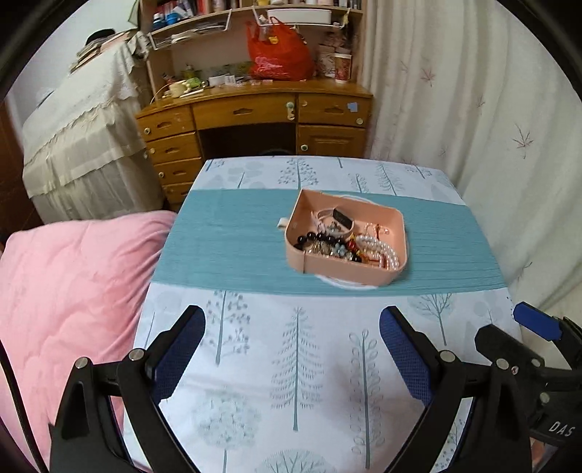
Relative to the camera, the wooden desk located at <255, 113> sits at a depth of 34.9 inches.
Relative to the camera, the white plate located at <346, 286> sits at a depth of 12.1 inches.
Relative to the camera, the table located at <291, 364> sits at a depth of 9.7 inches.
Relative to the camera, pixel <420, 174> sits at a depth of 19.3 inches.
